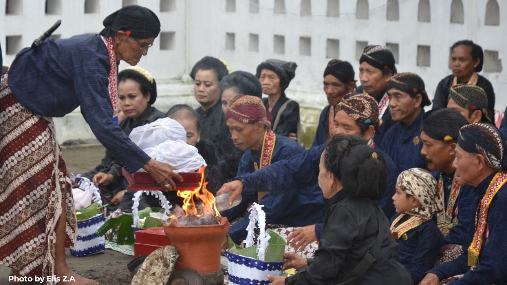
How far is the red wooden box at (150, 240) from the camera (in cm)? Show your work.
Endpoints: (134, 248), (170, 242)
Real size: about 25.0 cm
Size in the image = sqrt((170 - 134)^2 + (248 - 242)^2) = 36 px
Focal length: about 800 px
Distance from the camera = focal length * real size / size in the image = 800 * 25.0 / 36 = 555.6 cm
